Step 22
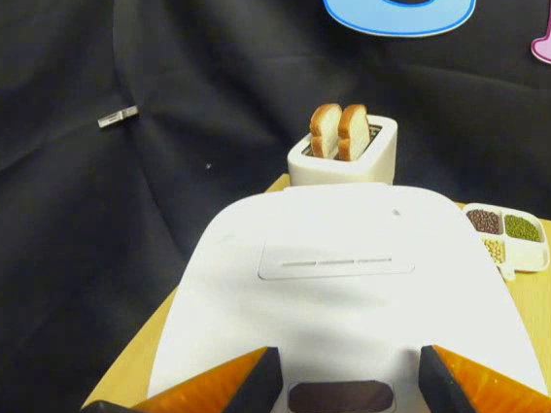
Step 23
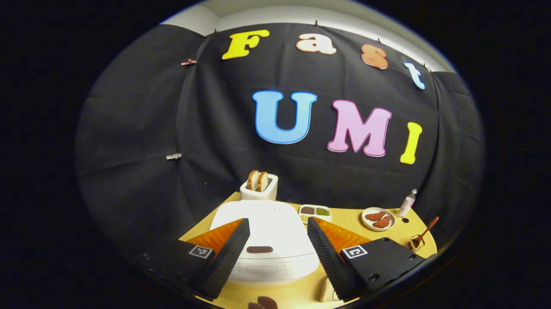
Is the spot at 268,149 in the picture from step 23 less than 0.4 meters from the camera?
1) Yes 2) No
2
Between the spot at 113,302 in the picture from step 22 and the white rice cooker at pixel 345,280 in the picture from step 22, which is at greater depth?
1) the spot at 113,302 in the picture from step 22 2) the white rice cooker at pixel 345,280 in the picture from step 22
1
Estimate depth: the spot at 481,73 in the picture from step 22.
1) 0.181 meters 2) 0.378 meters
2
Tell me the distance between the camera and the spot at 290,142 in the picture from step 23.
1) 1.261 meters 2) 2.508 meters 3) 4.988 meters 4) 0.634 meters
4
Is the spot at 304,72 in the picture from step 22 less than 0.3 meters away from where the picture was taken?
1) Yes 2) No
2
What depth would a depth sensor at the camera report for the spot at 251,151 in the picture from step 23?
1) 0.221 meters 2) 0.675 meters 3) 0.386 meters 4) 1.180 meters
2
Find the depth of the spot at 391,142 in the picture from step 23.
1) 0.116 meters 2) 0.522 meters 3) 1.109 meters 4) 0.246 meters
2
